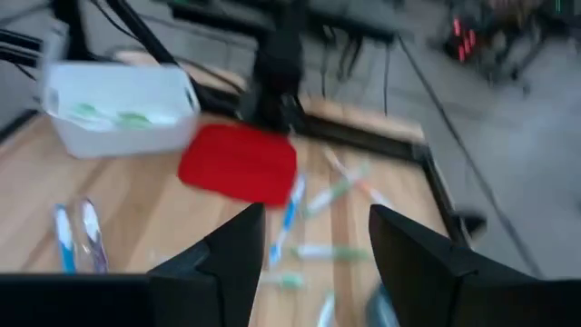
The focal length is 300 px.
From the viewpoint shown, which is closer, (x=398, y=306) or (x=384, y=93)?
(x=398, y=306)

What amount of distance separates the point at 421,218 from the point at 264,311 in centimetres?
34.2

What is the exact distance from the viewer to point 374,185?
571mm

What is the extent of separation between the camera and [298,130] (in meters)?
0.609

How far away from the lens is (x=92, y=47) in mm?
533

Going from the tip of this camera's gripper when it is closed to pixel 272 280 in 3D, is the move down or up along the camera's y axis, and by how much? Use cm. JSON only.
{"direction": "down", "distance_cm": 13.1}

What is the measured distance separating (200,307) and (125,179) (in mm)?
440

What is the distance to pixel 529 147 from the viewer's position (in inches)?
115.03

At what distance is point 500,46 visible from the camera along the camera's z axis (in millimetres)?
4207

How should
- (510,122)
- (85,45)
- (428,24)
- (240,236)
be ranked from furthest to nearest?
(428,24) → (510,122) → (85,45) → (240,236)

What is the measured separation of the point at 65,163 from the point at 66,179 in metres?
0.033

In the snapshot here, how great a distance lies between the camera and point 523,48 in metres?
4.049

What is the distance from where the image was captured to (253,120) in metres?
0.588

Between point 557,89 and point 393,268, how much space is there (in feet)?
19.549

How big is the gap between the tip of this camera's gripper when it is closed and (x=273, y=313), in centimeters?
29.5

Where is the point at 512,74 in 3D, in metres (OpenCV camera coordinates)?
(3.164, -1.273, 4.172)

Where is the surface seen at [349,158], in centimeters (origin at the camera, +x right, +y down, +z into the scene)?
(12.0, -1.2, 60.8)

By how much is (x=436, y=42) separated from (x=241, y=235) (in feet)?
17.890

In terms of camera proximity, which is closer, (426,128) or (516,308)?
(516,308)

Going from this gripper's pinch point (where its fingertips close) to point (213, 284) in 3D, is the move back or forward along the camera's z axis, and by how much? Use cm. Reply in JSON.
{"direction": "back", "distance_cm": 5.2}

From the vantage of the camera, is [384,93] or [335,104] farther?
[384,93]

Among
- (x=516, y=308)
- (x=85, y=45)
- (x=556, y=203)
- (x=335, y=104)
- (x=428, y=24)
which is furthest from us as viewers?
(x=428, y=24)

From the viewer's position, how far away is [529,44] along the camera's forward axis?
393.1cm

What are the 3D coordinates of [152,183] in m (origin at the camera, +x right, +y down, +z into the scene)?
(-0.204, 0.029, 0.437)

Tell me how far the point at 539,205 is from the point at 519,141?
40.19 inches

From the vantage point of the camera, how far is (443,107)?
9.993 feet

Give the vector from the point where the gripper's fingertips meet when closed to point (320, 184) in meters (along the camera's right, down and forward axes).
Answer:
(0.044, 0.018, 0.422)
